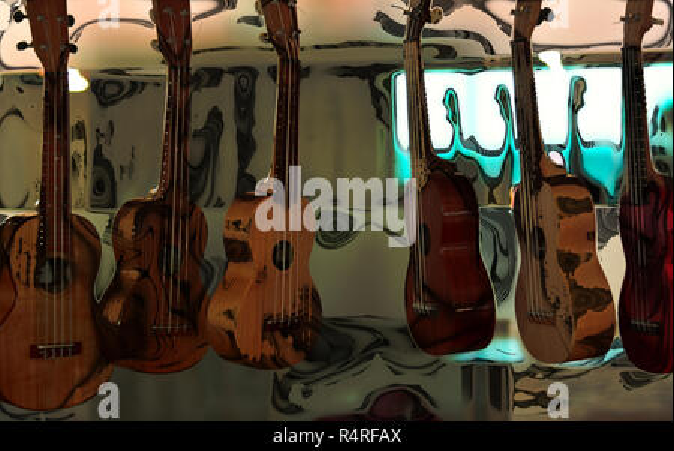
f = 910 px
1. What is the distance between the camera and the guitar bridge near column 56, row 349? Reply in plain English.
The guitar bridge near column 56, row 349 has a depth from the camera of 1.26 m.
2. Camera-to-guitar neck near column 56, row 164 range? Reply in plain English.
The estimated depth of the guitar neck near column 56, row 164 from the camera is 1.27 m.
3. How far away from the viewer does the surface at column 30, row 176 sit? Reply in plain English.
From the look of it, the surface at column 30, row 176 is 1.35 m from the camera.
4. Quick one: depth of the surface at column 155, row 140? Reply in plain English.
The range from the camera to the surface at column 155, row 140 is 1.36 m.
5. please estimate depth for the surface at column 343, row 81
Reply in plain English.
From where the picture was taken, the surface at column 343, row 81 is about 1.36 m away.
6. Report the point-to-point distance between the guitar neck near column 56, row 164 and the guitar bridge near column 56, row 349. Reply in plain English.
Going straight from the guitar neck near column 56, row 164 to the guitar bridge near column 56, row 349 covers 0.26 m.
